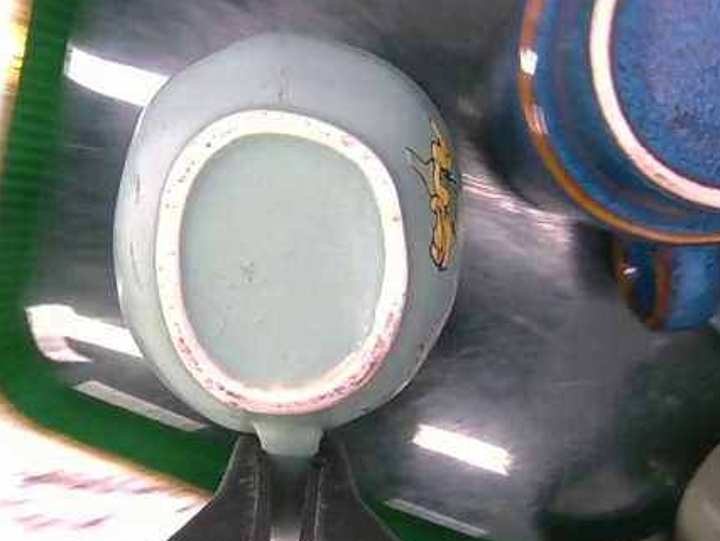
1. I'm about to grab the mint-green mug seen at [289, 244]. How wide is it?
~6.3 cm
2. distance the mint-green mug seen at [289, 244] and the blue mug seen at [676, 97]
~6.4 cm
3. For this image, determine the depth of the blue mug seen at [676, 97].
~10.1 cm
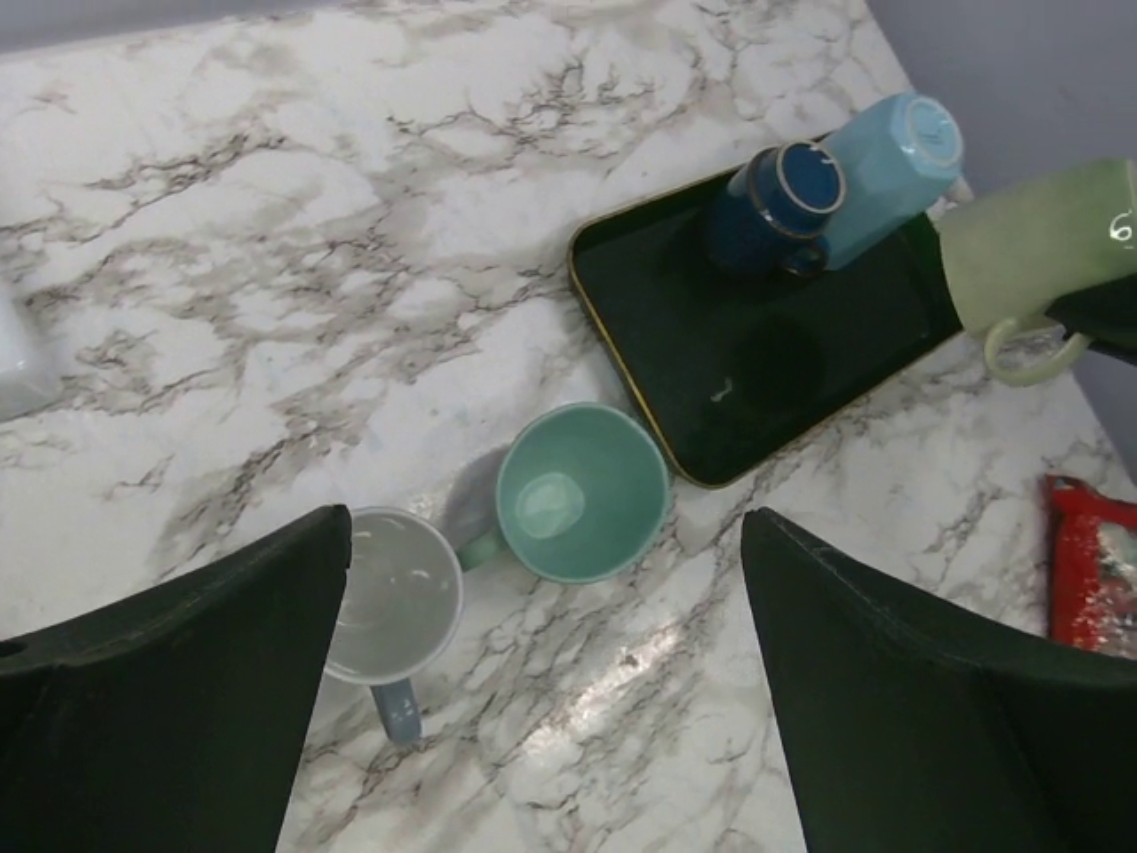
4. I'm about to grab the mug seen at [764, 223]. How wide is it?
~8.0 cm
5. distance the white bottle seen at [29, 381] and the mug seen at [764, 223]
~38.6 cm
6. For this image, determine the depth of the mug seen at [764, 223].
~42.3 cm
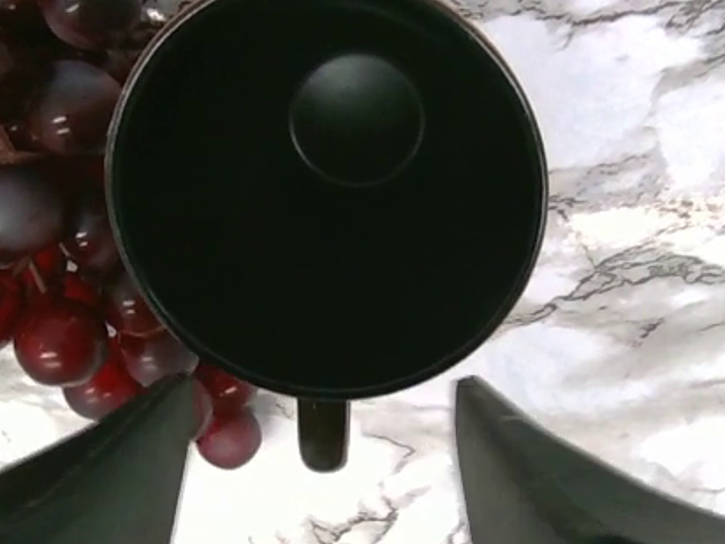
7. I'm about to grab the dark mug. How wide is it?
~6.7 cm
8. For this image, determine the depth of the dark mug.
~17.9 cm
